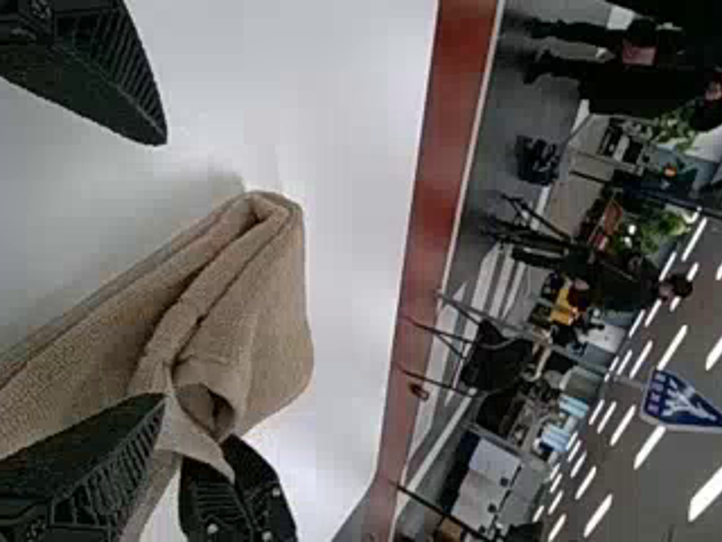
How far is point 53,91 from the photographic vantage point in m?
0.141

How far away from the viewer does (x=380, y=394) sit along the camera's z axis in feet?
2.415

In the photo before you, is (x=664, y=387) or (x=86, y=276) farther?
(x=664, y=387)

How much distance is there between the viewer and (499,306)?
19.063 ft

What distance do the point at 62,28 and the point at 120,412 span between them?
122 millimetres

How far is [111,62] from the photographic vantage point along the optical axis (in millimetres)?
139

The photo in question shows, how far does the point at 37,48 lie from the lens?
0.120 metres

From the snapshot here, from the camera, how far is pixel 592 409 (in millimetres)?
7564

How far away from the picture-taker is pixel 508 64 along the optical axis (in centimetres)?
302.6

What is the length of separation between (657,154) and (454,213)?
503.1cm

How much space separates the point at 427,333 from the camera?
3.833m

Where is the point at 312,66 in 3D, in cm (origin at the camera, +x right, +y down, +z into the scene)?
(-3.3, -13.7, 32.5)

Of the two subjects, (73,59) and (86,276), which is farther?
(86,276)

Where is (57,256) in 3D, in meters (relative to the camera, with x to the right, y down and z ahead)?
(-0.142, -0.007, 0.227)

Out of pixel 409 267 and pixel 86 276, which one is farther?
pixel 409 267

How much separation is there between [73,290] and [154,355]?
0.051 metres

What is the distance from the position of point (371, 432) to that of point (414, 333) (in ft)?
9.170
